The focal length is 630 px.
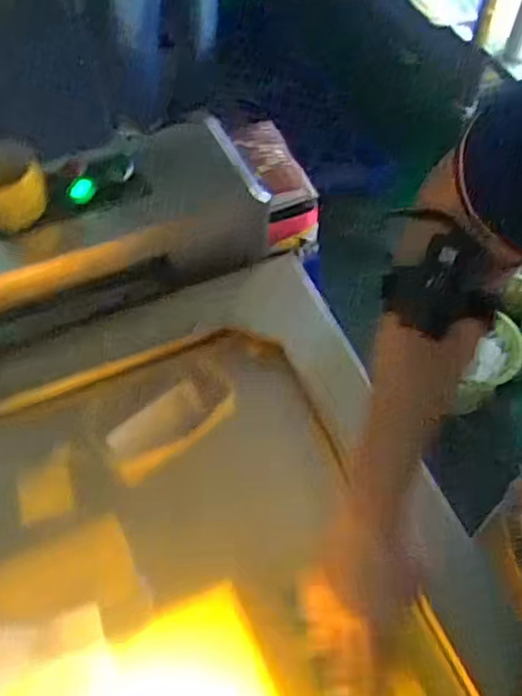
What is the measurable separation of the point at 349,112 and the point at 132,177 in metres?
0.991

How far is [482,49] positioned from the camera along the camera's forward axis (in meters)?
1.420

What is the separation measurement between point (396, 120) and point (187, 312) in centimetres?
98.7

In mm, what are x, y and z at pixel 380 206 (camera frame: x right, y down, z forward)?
(283, -335, 1513)

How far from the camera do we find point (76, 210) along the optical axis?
72.5 cm

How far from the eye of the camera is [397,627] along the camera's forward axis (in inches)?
19.97

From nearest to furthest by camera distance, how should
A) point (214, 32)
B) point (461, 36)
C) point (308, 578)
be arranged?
point (308, 578)
point (461, 36)
point (214, 32)

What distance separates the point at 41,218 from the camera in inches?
28.46

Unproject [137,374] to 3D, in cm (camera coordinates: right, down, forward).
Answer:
(-15.0, 3.3, 77.0)

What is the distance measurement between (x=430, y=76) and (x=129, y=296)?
106.2cm

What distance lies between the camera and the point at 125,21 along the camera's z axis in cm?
180.0

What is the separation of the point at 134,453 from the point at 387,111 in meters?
1.112

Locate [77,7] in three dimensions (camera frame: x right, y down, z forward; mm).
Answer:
(-310, -577, 1099)

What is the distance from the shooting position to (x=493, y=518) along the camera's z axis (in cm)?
51.8

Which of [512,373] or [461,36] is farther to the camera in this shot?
[461,36]

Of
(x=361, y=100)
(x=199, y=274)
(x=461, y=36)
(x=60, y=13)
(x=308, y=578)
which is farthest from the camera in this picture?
(x=361, y=100)

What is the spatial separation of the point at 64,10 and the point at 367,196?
752 mm

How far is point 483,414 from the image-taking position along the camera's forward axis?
52.0 cm

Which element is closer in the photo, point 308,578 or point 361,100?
point 308,578

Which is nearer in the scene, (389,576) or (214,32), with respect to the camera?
(389,576)

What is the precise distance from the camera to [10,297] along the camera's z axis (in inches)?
28.60

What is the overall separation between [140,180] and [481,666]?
0.602 m

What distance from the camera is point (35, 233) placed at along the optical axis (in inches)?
28.42
